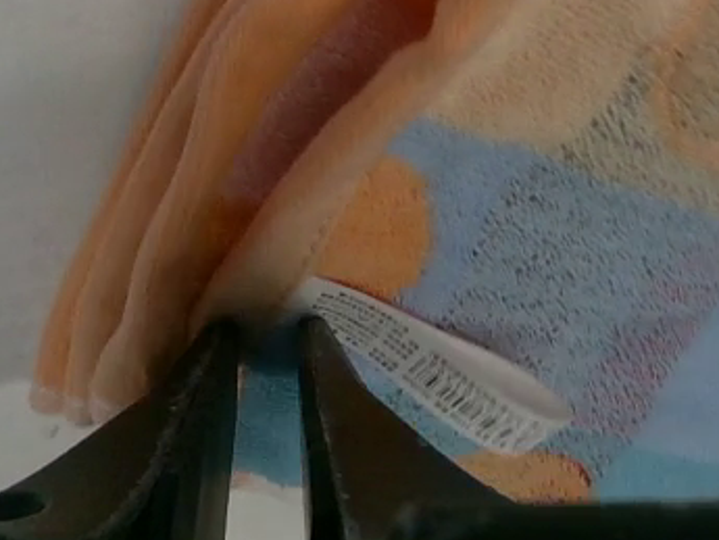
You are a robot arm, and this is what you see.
[INFO] d(the spot at [63, 480], the towel @ [634, 167]): 11.1 centimeters
[INFO] the towel @ [634, 167] depth estimate: 14.8 centimeters
[INFO] camera-to-spot at [38, 172] distance: 12.4 centimeters
[INFO] dist the spot at [38, 172] to the spot at [690, 363]: 14.2 centimeters
